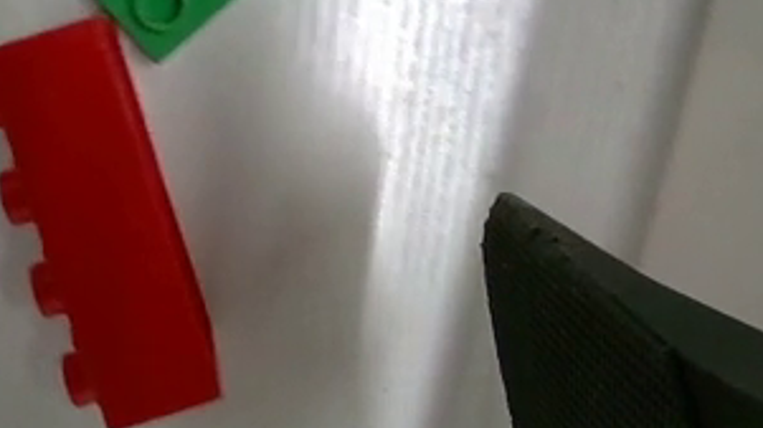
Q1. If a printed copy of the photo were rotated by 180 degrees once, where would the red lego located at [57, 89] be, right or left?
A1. Right.

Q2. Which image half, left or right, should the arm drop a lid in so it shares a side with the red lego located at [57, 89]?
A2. Left.

